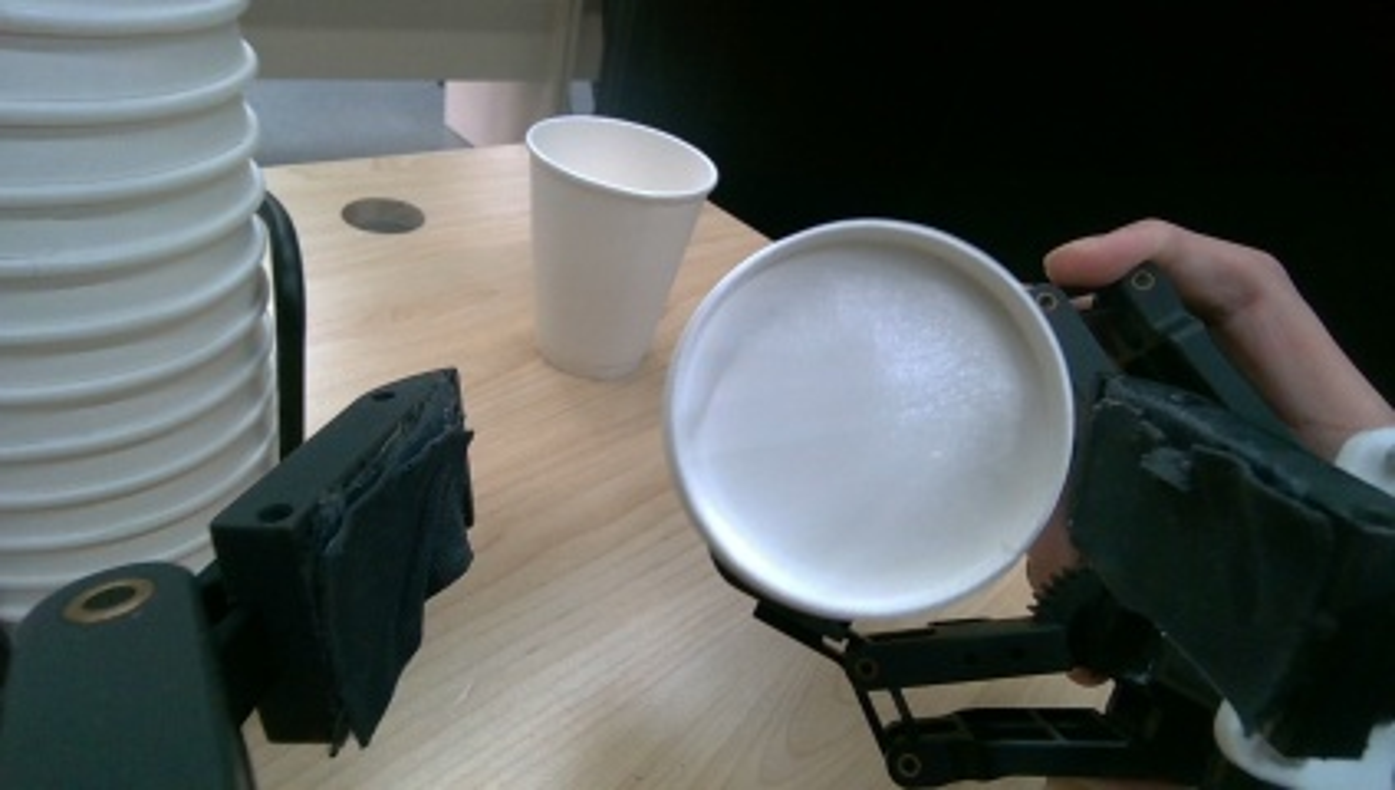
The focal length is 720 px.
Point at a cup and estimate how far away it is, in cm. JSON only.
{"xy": [607, 215], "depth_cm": 30.5}
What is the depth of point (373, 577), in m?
0.07
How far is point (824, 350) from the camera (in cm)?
12.5
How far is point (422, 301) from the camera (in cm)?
38.9
